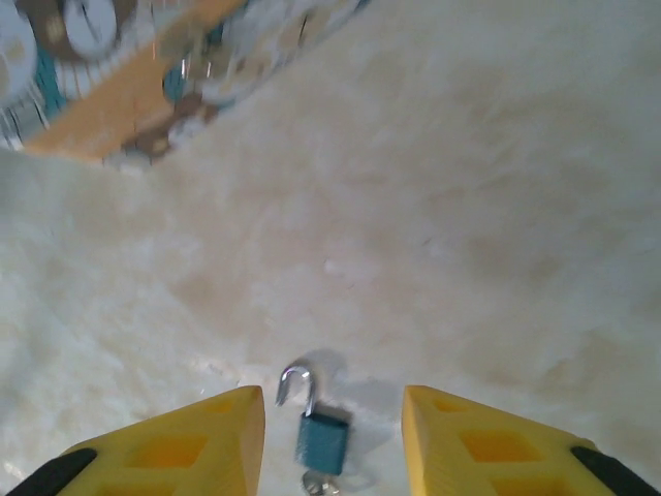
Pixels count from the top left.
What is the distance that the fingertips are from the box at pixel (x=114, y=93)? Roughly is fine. 148 mm
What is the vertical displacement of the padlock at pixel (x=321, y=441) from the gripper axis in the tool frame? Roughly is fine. down: 100 mm
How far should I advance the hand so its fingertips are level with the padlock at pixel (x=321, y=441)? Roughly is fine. 72 mm
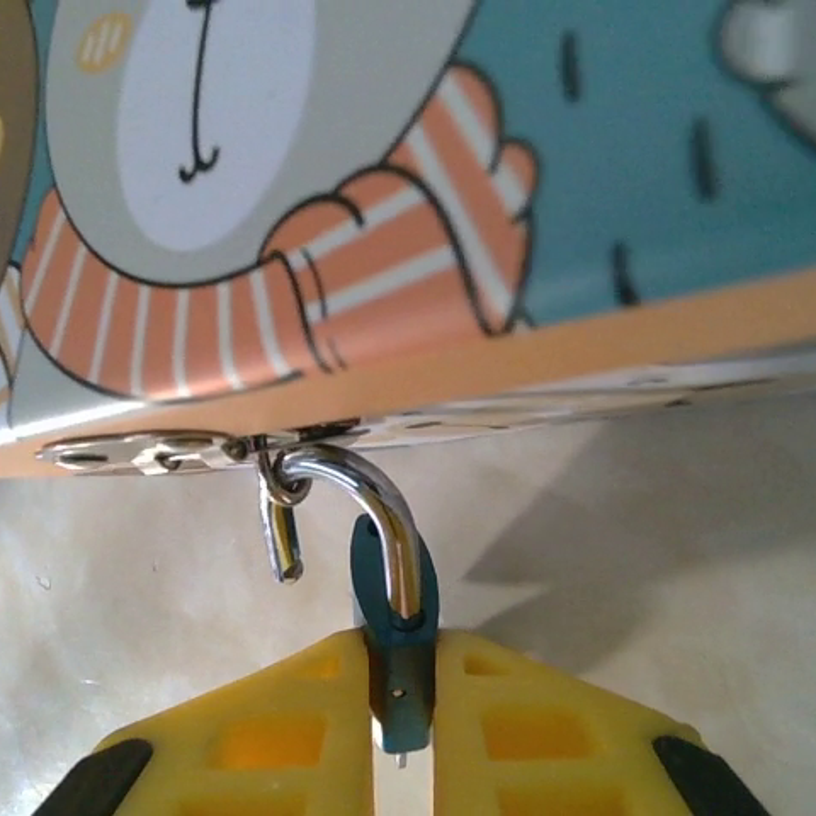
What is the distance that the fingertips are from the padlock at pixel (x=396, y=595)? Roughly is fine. 12 mm
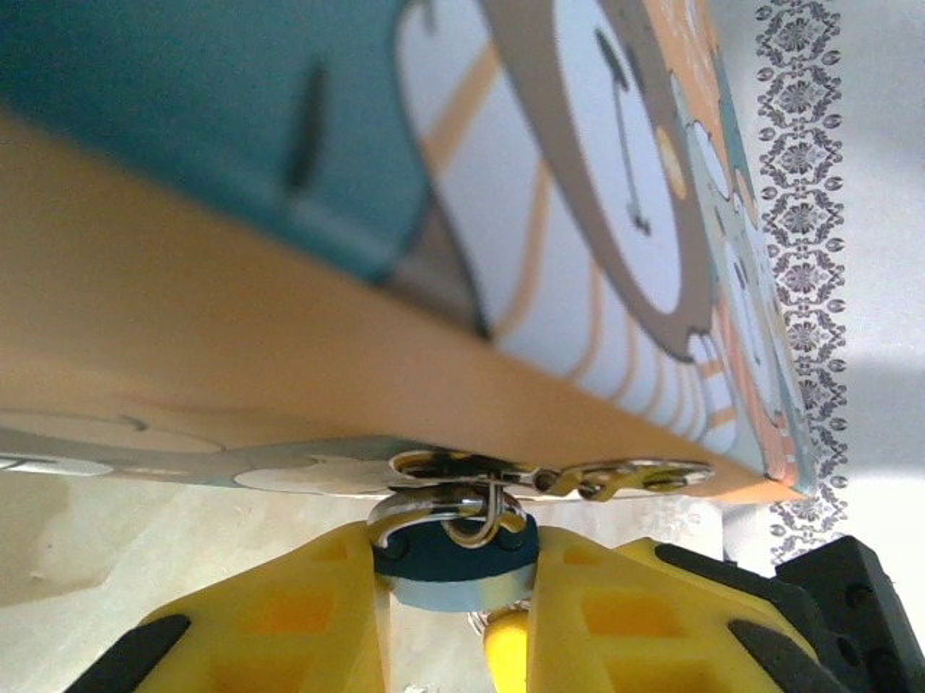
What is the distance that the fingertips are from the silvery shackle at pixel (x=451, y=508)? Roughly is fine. 18 mm
